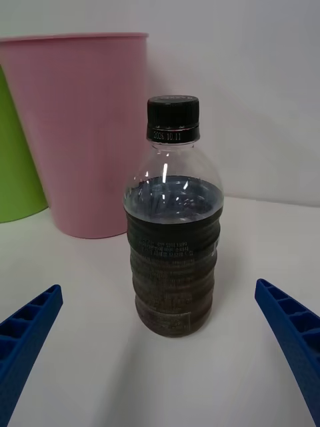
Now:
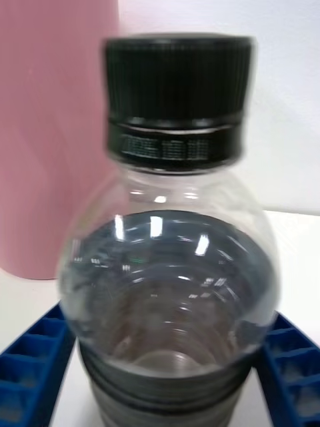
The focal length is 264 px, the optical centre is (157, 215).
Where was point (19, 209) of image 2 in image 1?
[78, 185]
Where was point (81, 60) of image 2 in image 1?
[121, 92]
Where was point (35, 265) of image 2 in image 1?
[84, 226]
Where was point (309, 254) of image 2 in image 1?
[287, 231]
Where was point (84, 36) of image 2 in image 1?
[124, 79]
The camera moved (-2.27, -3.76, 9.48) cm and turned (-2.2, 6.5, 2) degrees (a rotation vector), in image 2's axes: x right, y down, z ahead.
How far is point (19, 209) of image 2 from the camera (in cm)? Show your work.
Same point in image 1: (78, 185)
Lens distortion: small
Without the rotation = (78, 185) rotated by (2.2, -6.5, -2) degrees = (42, 177)
Shift in y = 177 - 209 = -32 px
Pixels from centre = 177 - 215 = -38 px
Depth = (focal length × move down - pixels from centre × move ahead) / shift = (264 × (-3.76) - (-38) × 9.48) / (-32) = (-992.64 - (-360.24)) / (-32) = -632.4 / (-32) = 19.8 cm
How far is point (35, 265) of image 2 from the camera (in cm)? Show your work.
Same point in image 1: (84, 226)
Lens distortion: small
Without the rotation = (84, 226) rotated by (2.2, -6.5, -2) degrees = (51, 219)
Shift in y = 219 - 265 = -46 px
Pixels from centre = 219 - 215 = 4 px
Depth = (focal length × move down - pixels from centre × move ahead) / shift = (264 × (-3.76) - 4 × 9.48) / (-46) = (-992.64 - 37.92) / (-46) = -1030.56 / (-46) = 22.4 cm
